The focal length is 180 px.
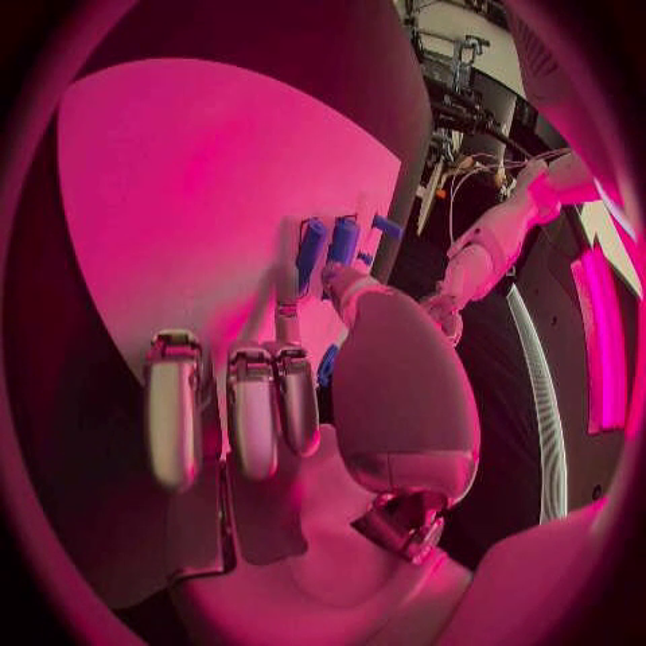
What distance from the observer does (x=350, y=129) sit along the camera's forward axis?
126mm

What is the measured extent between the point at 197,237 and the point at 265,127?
0.06 metres

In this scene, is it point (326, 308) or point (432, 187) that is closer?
point (326, 308)

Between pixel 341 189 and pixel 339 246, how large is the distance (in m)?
0.05

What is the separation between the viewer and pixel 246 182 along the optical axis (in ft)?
0.27

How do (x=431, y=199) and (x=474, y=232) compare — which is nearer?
(x=474, y=232)

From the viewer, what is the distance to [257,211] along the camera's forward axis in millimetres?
96

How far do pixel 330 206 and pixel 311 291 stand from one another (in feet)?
0.22

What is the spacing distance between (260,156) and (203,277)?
61mm

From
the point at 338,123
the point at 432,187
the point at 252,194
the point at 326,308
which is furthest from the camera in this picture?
the point at 432,187

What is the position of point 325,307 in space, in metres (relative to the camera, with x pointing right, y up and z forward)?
(0.008, 0.015, 0.239)

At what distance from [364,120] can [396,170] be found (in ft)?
0.56

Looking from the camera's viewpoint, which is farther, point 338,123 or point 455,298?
point 455,298

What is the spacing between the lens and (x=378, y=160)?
0.635 feet

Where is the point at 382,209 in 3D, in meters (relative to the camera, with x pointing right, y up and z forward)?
(0.110, 0.156, 0.280)

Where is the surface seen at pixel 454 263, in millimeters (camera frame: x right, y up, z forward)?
(293, 103, 323)

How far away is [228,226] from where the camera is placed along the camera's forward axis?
8.5 cm

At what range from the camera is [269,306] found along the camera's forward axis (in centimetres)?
14.3

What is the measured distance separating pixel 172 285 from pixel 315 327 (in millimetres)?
183

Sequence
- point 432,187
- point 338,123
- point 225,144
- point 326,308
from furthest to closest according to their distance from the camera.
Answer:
1. point 432,187
2. point 326,308
3. point 338,123
4. point 225,144

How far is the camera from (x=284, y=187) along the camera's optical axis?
0.341 ft

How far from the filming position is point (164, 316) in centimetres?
7.2

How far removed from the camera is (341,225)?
0.456 feet
